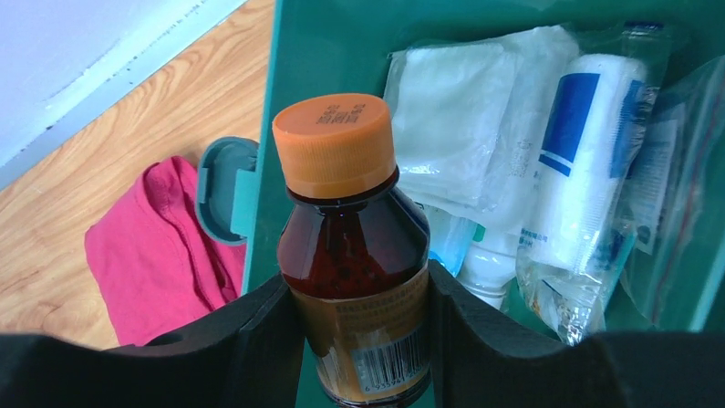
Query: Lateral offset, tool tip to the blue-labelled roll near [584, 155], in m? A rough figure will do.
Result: Estimate: 0.08 metres right.
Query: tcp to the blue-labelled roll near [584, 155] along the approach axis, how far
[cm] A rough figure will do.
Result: 3 centimetres more.
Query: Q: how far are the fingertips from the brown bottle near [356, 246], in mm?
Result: Roughly 53 millimetres.
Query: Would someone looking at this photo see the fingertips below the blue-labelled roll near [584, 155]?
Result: Yes.
